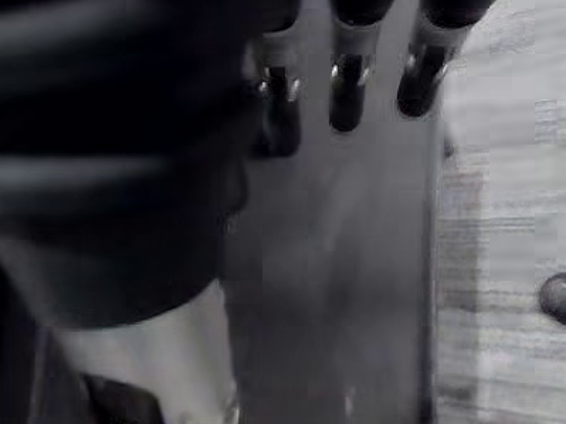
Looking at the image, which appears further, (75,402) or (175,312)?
(75,402)

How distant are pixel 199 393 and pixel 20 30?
0.06 meters

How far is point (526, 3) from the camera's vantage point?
573 millimetres

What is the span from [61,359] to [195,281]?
4.3cm

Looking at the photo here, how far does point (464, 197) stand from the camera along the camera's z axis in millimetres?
593

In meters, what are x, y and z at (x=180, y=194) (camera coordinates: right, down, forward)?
(-0.014, -0.002, 0.060)

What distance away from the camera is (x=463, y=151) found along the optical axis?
1.966 ft

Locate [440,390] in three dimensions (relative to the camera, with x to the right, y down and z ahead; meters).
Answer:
(0.217, 0.246, 0.568)

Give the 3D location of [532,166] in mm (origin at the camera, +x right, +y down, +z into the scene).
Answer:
(323, -59, 542)

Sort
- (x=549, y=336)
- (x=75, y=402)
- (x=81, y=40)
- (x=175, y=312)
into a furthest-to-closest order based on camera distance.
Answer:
(x=549, y=336), (x=75, y=402), (x=175, y=312), (x=81, y=40)

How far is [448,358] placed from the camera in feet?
1.86

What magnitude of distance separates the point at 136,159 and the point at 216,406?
0.05 metres

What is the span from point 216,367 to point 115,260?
0.03m

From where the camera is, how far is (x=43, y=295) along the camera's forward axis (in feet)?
0.20

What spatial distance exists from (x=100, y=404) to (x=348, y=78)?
11.3 cm

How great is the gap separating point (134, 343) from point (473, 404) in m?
0.60

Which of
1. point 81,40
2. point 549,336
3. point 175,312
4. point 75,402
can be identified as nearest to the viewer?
point 81,40

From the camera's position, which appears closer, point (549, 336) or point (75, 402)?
point (75, 402)

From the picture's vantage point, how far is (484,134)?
588 millimetres

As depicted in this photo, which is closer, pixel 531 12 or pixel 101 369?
pixel 101 369

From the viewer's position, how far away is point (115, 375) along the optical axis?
70 mm

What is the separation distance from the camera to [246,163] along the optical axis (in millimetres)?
164

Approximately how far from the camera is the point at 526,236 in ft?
1.77
